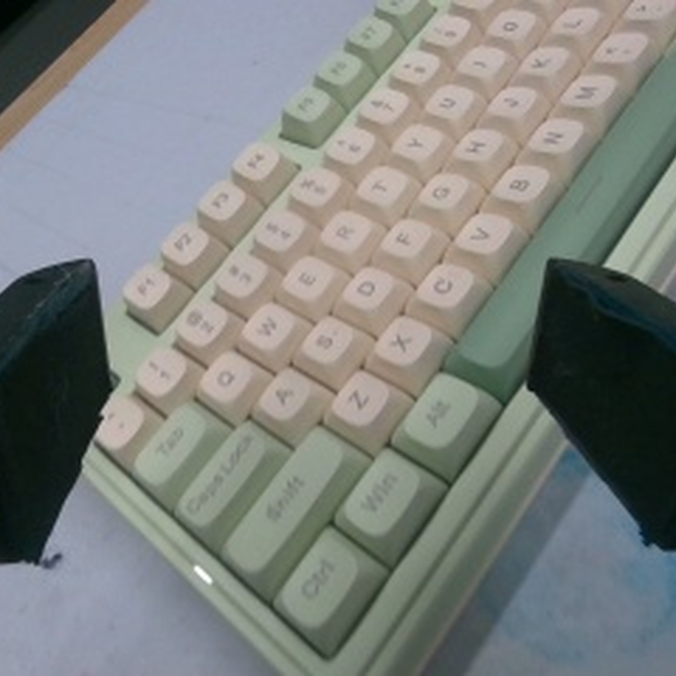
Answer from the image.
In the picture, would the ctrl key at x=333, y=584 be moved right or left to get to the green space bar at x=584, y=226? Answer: Right.
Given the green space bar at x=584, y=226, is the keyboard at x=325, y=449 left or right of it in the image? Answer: Left.
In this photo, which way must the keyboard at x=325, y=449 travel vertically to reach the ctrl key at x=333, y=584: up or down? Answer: Down.
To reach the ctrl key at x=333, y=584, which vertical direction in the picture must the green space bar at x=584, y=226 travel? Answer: Down.
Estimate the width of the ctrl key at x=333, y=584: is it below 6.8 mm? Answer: No.
